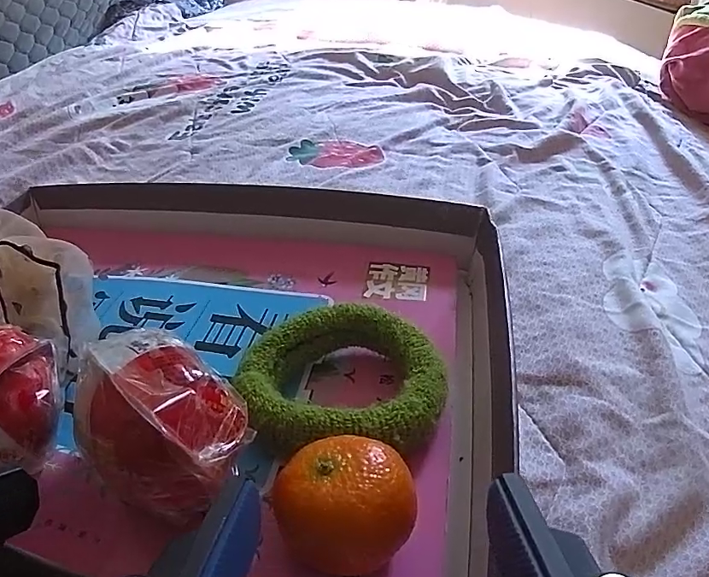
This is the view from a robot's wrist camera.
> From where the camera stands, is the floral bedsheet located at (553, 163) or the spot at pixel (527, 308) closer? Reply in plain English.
The spot at pixel (527, 308) is closest.
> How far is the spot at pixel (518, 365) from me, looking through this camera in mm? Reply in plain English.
The spot at pixel (518, 365) sits about 223 millimeters away.
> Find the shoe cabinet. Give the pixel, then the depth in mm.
I'd need a view that shows the shoe cabinet, and this one doesn't.
